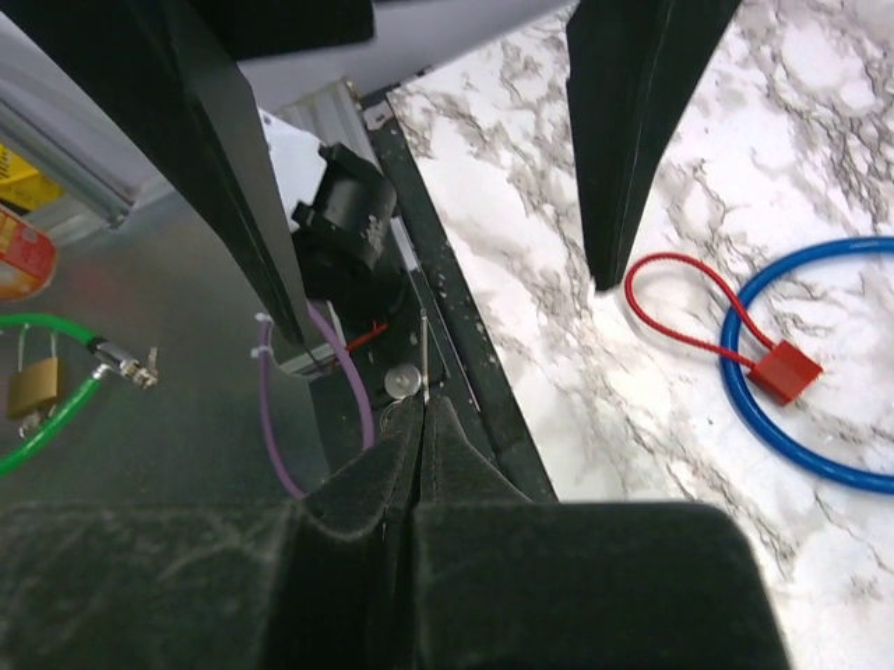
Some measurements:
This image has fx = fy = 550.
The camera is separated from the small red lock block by thirty-five centimetres.
